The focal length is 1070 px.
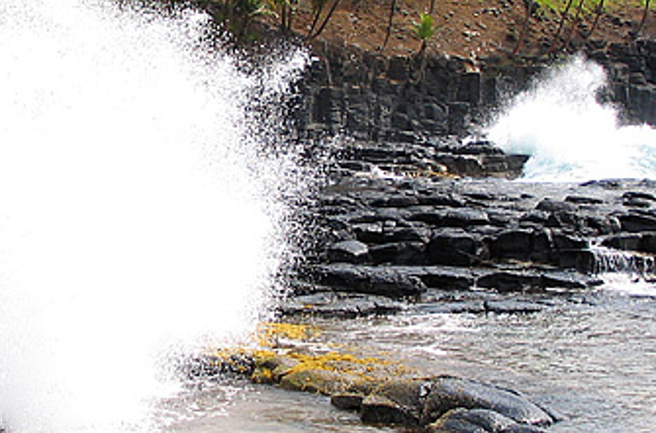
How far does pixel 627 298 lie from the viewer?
47.8 ft

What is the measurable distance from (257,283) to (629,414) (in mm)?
5628

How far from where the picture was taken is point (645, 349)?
1110cm

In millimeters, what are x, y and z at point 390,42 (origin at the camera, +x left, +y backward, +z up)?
(-2891, -50007, 8127)

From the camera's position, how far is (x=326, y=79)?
44.8 metres

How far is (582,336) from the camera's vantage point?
1183 cm

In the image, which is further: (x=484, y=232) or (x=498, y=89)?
(x=498, y=89)

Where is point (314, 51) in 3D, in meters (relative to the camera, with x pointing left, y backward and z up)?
(0.58, -45.35, 7.00)

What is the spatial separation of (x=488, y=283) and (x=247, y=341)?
5653 mm

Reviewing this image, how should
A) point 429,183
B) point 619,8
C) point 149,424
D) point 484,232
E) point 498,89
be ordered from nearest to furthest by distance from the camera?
1. point 149,424
2. point 484,232
3. point 429,183
4. point 498,89
5. point 619,8

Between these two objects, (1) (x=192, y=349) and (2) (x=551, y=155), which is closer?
(1) (x=192, y=349)

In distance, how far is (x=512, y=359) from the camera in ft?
34.4

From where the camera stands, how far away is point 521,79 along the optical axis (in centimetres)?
5044

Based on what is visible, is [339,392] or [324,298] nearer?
[339,392]

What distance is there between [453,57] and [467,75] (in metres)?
1.44

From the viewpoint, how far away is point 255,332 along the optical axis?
10.9 meters

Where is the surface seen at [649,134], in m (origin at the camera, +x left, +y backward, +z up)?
(-13.17, -46.49, 3.52)

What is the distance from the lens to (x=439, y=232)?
17.1 meters

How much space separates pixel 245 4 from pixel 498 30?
17416 millimetres

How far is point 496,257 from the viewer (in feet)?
55.8

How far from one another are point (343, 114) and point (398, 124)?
3170 millimetres

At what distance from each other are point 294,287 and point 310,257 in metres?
1.74

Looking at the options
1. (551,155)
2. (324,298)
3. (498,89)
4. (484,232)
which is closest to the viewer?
(324,298)
